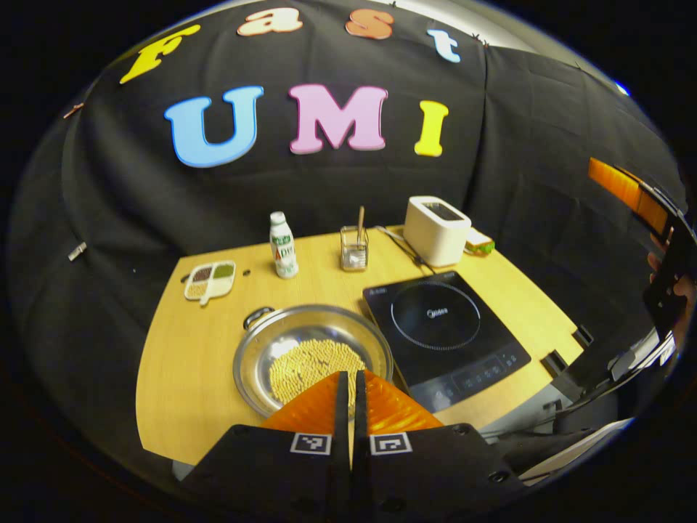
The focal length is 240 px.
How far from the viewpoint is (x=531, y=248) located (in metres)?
1.03

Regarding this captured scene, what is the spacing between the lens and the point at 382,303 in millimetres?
495

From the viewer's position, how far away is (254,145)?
0.65 meters

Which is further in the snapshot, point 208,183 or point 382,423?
point 208,183

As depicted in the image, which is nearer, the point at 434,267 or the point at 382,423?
the point at 382,423

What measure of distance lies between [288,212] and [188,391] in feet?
2.46

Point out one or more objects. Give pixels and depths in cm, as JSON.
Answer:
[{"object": "sandwich", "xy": [479, 243], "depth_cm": 68.9}, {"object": "stick", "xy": [360, 222], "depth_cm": 68.9}, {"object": "divided dish", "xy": [210, 280], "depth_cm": 61.1}, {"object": "shallow steel pot", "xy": [312, 353], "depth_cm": 40.9}, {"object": "black induction cooktop", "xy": [446, 330], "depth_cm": 41.8}, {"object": "white toaster", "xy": [437, 229], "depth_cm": 60.3}]

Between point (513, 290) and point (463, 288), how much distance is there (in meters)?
0.22

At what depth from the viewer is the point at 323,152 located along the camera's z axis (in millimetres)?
749

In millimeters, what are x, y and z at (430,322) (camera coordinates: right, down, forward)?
(168, 140, 439)

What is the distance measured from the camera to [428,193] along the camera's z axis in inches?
39.47

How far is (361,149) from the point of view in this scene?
781 mm

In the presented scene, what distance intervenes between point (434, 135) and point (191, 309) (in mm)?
1151

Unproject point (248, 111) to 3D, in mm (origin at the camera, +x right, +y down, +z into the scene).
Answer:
(-322, -555, 553)

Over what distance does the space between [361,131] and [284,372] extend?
34.25 inches

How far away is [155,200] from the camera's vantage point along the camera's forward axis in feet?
1.89

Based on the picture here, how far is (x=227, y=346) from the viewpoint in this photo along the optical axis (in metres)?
0.45

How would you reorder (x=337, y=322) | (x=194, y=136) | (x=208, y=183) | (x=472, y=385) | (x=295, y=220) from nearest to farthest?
(x=472, y=385) < (x=337, y=322) < (x=194, y=136) < (x=208, y=183) < (x=295, y=220)
